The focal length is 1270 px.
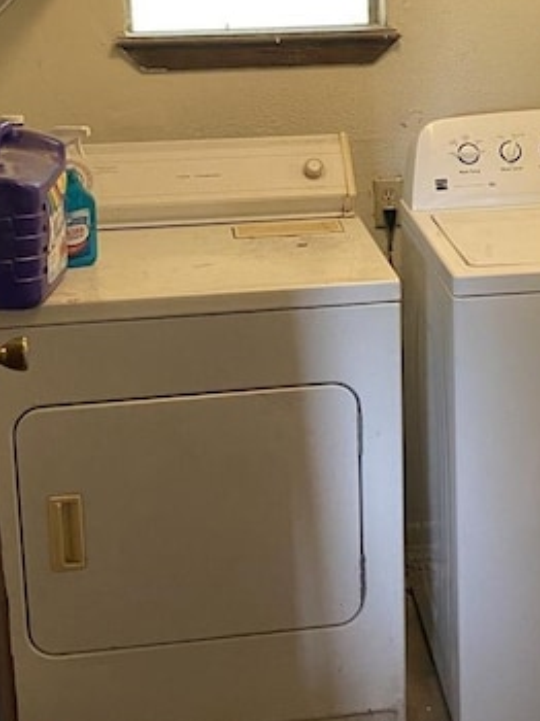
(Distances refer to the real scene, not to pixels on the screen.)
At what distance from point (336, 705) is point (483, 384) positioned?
26.0 inches

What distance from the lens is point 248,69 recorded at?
9.21 ft

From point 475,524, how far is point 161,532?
536 mm

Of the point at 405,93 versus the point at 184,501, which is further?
the point at 405,93

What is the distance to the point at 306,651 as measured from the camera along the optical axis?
234 centimetres

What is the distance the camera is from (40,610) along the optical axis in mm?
2286

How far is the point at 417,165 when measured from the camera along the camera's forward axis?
102 inches

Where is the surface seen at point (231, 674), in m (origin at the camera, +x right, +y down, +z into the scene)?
(-0.06, 0.54, 2.35)

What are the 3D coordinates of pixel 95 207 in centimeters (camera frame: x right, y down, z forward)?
(-33, -29, 241)

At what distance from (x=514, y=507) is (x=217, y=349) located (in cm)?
58

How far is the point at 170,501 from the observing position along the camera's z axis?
224 centimetres

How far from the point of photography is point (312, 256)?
2.32m

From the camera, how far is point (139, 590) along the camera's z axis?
2286 millimetres

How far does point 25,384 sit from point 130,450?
0.21 meters

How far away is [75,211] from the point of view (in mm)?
2286

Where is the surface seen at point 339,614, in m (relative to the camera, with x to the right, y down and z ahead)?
(0.13, 0.44, 2.33)

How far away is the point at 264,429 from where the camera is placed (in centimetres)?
221

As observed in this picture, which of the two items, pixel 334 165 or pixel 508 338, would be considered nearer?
pixel 508 338

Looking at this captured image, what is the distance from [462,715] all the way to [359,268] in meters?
0.82

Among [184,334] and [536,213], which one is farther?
[536,213]

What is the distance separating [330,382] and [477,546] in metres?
0.39
